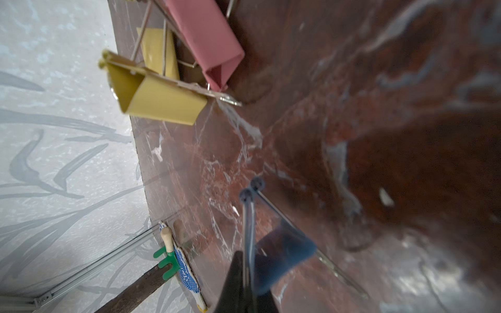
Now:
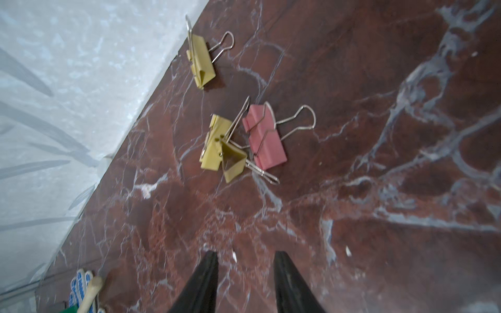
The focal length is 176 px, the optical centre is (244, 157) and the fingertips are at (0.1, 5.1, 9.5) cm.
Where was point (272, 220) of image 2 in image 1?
[257, 162]
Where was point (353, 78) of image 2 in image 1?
out of view
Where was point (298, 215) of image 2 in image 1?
[287, 147]
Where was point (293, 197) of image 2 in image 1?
[273, 117]
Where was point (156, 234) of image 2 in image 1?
[179, 192]
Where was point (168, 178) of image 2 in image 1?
[163, 137]
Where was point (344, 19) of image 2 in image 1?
out of view
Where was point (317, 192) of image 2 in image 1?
[307, 94]
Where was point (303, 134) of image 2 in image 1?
out of view
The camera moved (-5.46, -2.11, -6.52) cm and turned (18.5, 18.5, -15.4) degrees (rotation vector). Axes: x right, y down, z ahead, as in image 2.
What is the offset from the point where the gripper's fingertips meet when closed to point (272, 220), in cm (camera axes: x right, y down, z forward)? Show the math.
In image 1: (257, 162)
Lens distortion: small
Without the rotation = (257, 162) rotated by (-18.5, -18.5, 15.4) degrees = (188, 218)
Parallax in x = 188 - 272 = -84 px
Pixels from centre = 188 - 244 = -56 px
Depth = (focal length * move right - pixels from centre * move ahead) / parallax = (176 * (-5.46) - (-56) * (-6.52)) / (-84) = (-960.96 - 365.12) / (-84) = -1326.08 / (-84) = 15.8 cm
Right of the camera ~ 2.5 cm
Down from the camera ~ 5.3 cm
Offset = (right, down, depth) - fingertips = (2.5, 5.3, 15.8) - (0.1, 5.1, 9.5) = (2.4, 0.2, 6.3) cm
Between the fingers? no
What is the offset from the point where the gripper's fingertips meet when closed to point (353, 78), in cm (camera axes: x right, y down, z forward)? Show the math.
In image 1: out of view, so can't triangulate
Depth ~ 13.1 cm
Right of the camera ~ 8.1 cm
Down from the camera ~ -5.5 cm
Offset = (right, down, depth) - fingertips = (8.1, -5.5, 13.1) - (0.1, 5.1, 9.5) = (8.0, -10.6, 3.6) cm
Between the fingers? no
